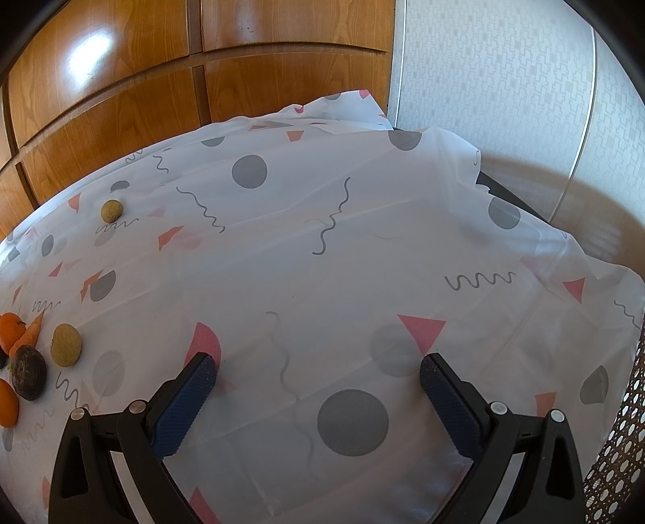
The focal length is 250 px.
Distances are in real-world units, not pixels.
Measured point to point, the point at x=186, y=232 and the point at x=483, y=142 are 455 mm apart.
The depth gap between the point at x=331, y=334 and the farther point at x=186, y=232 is 56 mm.
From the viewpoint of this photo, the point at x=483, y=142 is 302 mm away.
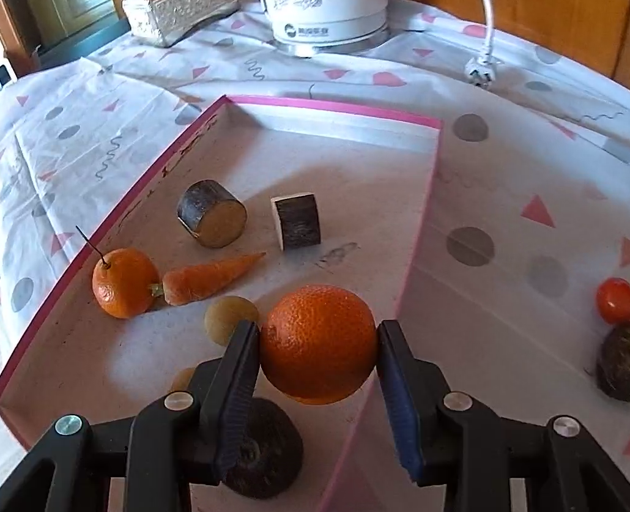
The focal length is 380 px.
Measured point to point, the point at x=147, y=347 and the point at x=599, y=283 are 276 mm apart.
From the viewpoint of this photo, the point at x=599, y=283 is 190 mm away.
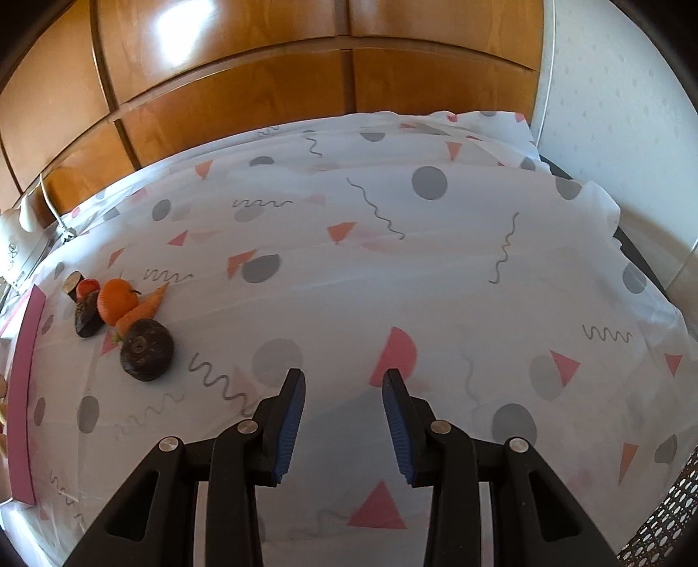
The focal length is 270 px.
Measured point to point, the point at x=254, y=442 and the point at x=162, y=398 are 108 mm apart.
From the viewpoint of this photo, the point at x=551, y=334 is 141 mm away.
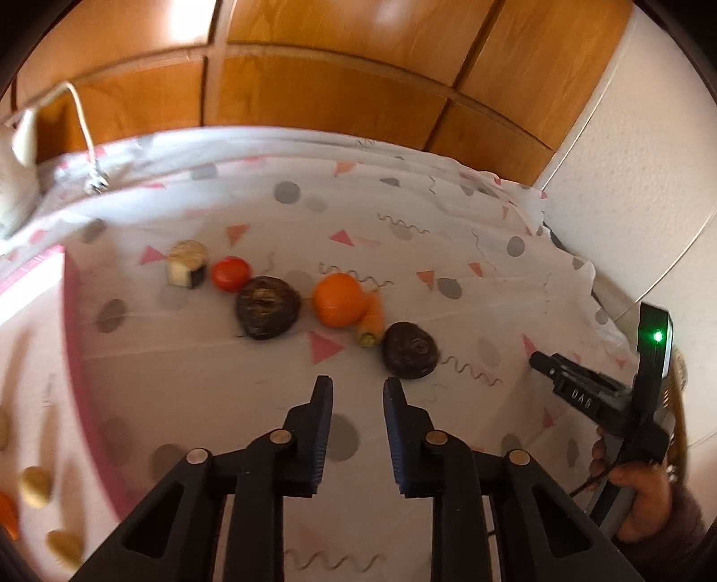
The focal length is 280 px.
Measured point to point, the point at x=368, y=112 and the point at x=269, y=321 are 376 mm apart.
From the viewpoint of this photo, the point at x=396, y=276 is 257 mm away.
